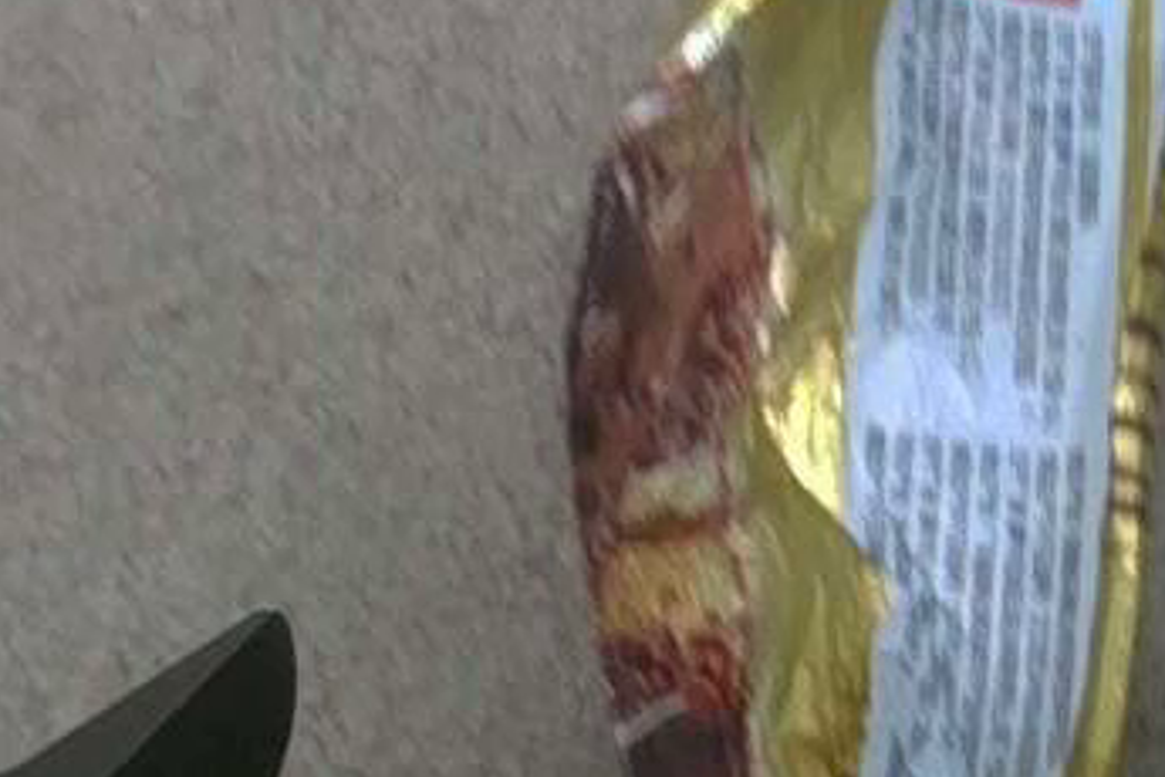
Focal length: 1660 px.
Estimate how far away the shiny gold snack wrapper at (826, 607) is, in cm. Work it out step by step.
Actual span ~ 6.2 cm
Endpoints: (589, 582), (1137, 641)
Span in pixels = sqrt((1137 - 589)**2 + (641 - 582)**2) = 551 px
Depth = focal length * actual span / span in pixels = 1660 * 6.2 / 551 = 18.7 cm
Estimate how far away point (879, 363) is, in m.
0.20
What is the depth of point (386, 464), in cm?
22.3
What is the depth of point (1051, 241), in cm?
20.5
